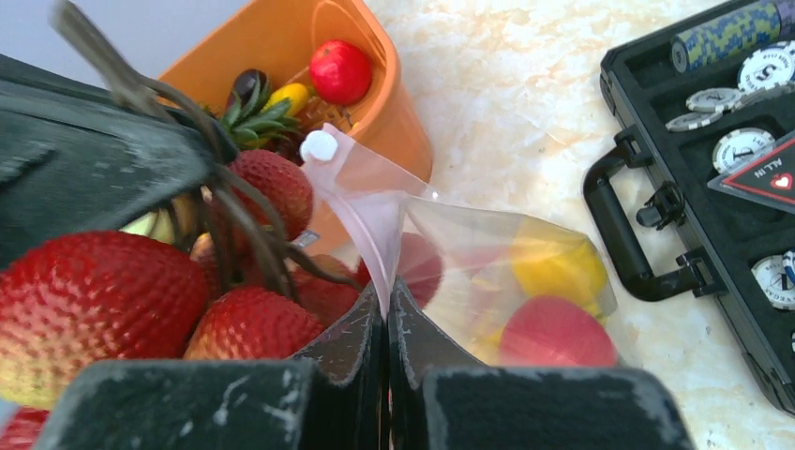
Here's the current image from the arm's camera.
- Which direction must the black case at [735, 232] be moved, horizontally, to be centred in the photograph?
= left
- Is the black case at [735, 232] to the left or right of the red apple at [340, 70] in the image?
= right
- To reach where the red apple sits, must the black case at [735, 232] move closer to the camera or farther from the camera?
= farther
- Is the red apple narrower than 20 cm or not? (Y/N)
= Y
- Judging by the image, which way, down or up, should the red apple go to reach the black case at [735, 232]?
= down
- The yellow fruit at [293, 91] is staying where it is; to get the black case at [735, 232] there, must it go farther from the camera or closer to it?
= farther
- Going by the photo, to move the yellow fruit at [293, 91] to where the black case at [735, 232] is, would you go right or left?
= right
